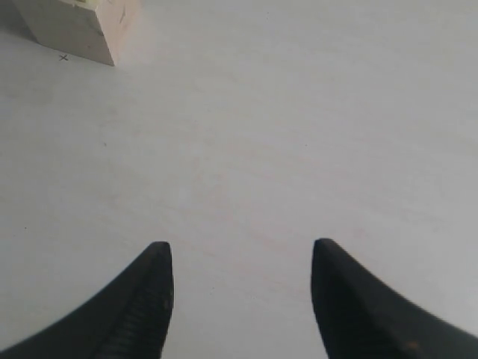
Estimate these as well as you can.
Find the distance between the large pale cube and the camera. The large pale cube sits 33.1 centimeters from the camera.
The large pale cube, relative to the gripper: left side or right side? The lateral correction needed for the large pale cube is to the left.
